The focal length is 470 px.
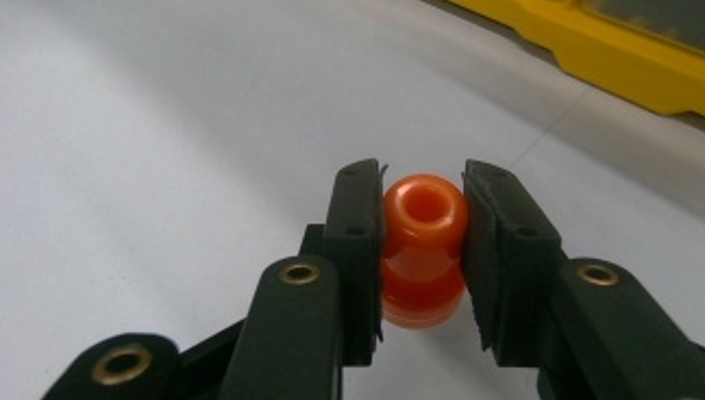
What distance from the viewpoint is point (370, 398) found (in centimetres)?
13.6

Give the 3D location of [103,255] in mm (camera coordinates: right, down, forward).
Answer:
(-87, 19, 173)

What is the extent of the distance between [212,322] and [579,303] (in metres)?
0.120

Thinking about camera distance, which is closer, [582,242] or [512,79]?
[582,242]

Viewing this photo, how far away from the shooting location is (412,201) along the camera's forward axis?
0.096 meters

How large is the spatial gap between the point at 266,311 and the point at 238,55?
205 mm

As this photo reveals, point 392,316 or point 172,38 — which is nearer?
point 392,316

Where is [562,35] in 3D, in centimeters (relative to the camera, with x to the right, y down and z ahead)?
(9.5, -7.4, 20.6)

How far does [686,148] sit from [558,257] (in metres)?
0.156

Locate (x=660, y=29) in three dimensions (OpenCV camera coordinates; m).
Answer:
(0.127, -0.070, 0.184)

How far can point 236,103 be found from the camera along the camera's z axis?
0.220 m

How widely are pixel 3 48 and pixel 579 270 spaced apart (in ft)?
0.988

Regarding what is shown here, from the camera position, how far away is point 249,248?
0.558ft

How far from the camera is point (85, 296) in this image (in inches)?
6.41

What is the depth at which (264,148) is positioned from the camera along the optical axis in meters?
0.201

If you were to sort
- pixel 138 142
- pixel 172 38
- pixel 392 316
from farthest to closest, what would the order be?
pixel 172 38, pixel 138 142, pixel 392 316

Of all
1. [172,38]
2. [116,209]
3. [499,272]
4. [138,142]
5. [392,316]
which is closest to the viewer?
[499,272]

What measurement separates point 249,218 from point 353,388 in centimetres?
7.3

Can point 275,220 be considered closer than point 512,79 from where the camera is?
Yes

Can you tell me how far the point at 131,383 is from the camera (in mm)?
57

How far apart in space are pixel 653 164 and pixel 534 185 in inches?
2.02

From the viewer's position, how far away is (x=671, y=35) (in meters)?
0.183

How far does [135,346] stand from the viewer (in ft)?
0.208
